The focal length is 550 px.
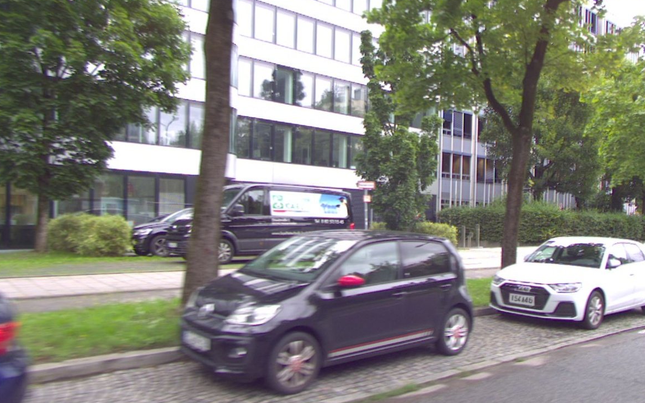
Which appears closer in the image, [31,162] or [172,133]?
[31,162]

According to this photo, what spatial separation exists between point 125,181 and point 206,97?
18.5 metres

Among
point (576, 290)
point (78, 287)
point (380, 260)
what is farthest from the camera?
point (78, 287)

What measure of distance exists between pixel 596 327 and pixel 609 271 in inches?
38.6

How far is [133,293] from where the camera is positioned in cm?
937

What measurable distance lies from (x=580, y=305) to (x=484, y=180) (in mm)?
36164

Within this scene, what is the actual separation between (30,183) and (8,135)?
1573mm

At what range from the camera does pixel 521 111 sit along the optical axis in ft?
38.1

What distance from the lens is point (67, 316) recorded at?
276 inches

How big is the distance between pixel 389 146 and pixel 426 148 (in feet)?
6.05

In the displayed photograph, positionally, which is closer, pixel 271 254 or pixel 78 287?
pixel 271 254

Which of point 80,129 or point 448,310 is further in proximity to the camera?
point 80,129

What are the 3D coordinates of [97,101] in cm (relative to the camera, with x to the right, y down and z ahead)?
(-692, -295, 1745)

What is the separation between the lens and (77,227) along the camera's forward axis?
18.2 meters

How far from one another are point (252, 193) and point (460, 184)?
2754cm

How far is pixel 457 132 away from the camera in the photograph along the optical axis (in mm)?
40976

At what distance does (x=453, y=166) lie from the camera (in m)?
43.7

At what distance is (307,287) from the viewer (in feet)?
16.8

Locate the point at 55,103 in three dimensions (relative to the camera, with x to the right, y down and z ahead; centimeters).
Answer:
(-814, -287, 1731)

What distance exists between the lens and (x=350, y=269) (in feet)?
21.9

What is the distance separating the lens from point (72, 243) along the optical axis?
18.5 meters

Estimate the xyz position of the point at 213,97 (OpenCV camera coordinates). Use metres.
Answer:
(-1.41, -1.29, 7.26)

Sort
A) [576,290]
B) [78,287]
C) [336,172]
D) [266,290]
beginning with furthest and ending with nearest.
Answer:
1. [336,172]
2. [78,287]
3. [576,290]
4. [266,290]
